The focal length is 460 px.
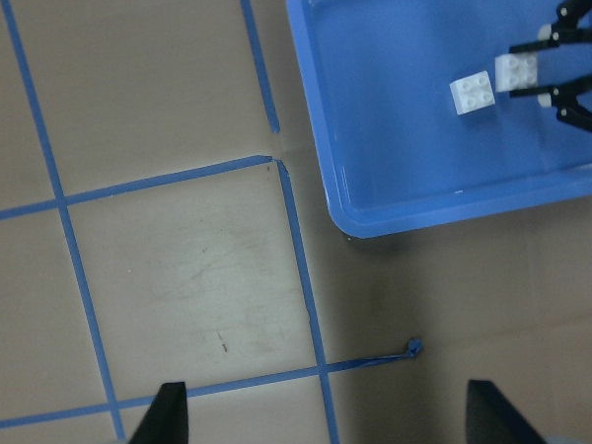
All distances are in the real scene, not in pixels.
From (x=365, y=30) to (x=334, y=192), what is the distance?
167 millimetres

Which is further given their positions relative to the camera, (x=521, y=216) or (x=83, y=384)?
(x=83, y=384)

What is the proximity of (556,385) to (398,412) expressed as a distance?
0.177 meters

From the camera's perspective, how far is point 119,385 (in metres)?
0.516

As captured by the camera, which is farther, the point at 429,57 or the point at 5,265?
the point at 5,265

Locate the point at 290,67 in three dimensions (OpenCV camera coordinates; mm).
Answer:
(-6, -158, 468)

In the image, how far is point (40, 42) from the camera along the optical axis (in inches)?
18.50

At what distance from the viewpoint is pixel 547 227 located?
0.483 metres

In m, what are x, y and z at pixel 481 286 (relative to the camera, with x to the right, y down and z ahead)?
(0.199, 0.069, 0.492)

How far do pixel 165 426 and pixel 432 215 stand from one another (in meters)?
0.377

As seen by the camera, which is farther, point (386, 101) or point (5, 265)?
point (5, 265)

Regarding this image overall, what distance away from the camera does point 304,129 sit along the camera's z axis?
0.476 metres

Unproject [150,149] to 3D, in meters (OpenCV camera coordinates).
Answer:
(-0.153, -0.077, 0.482)

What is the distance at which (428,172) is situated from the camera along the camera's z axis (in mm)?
478

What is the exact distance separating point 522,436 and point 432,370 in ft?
1.380

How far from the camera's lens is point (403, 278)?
49.3 centimetres

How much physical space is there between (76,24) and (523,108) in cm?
46.5

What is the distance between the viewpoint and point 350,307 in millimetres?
499

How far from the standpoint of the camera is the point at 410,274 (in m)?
0.493

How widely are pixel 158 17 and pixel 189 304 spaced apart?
0.302 meters

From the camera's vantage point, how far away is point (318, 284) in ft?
1.629
